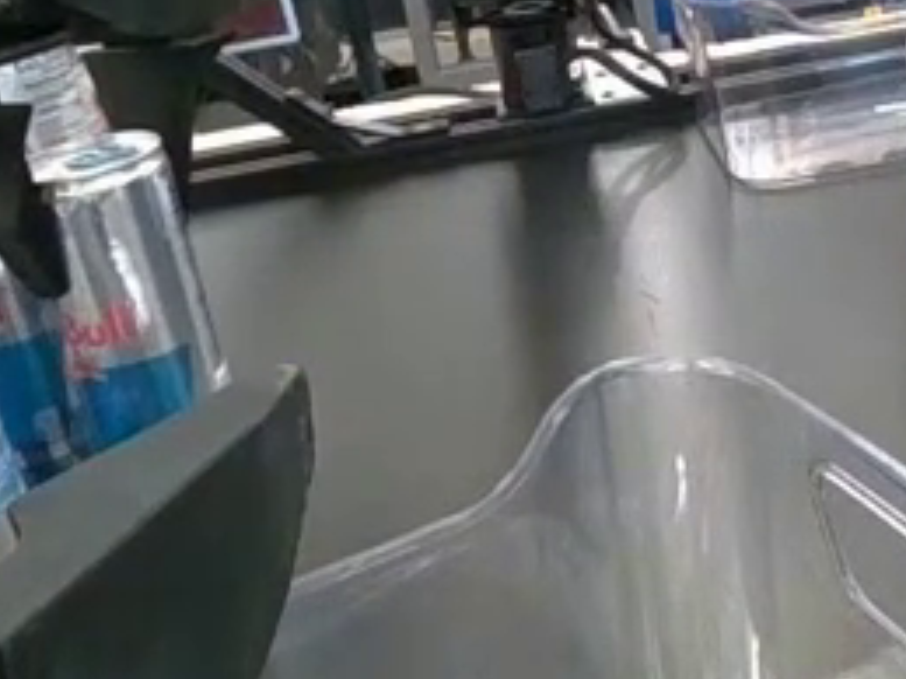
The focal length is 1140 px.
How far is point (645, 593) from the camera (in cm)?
34.3
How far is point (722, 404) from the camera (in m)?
0.433
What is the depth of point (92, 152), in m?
0.397
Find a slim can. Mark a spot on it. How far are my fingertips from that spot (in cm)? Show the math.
Where the fingertips would meet: at (666, 402), depth ~ 10.9 cm
Slim can: at (131, 309), depth ~ 39.1 cm
Forward = object depth - fingertip depth = 39.1 - 10.9 = 28.2 cm
Right of the fingertips ~ -15.7 cm
Down from the fingertips ~ 1.6 cm
Straight-line distance = sqrt(forward**2 + right**2 + down**2) = sqrt(28.2**2 + (-15.7)**2 + 1.6**2) = 32.3 cm
